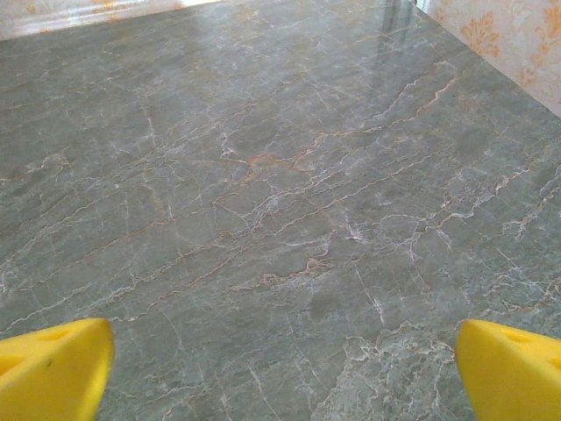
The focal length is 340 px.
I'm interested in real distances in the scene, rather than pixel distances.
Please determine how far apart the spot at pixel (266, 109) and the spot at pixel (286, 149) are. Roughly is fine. 5 cm
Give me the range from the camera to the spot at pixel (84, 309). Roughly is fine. 17 cm
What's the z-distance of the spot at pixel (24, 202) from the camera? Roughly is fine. 21 cm
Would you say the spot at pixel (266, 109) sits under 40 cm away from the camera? yep
